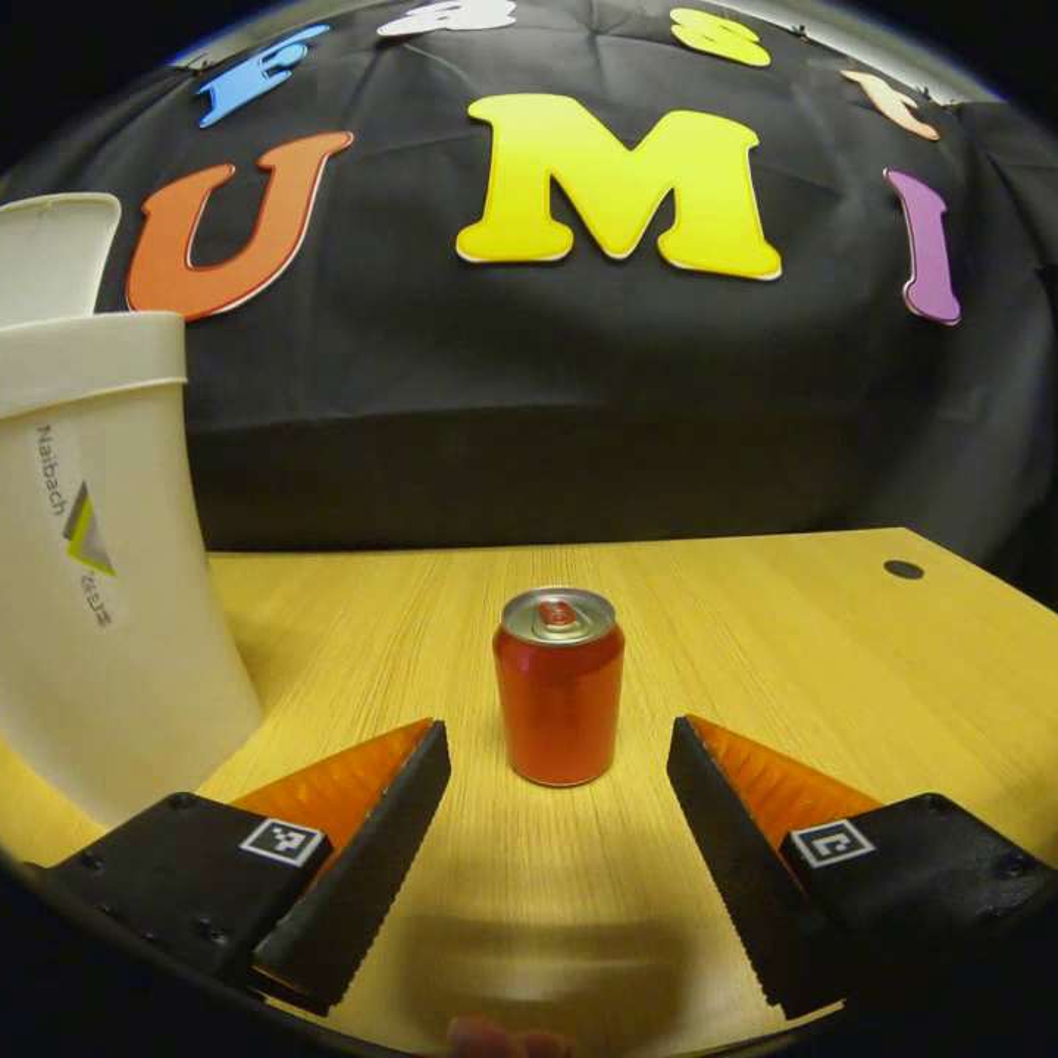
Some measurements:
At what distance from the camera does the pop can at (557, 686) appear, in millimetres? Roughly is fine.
Looks like 193mm.
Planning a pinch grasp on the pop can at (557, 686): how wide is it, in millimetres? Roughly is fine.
About 56mm across.
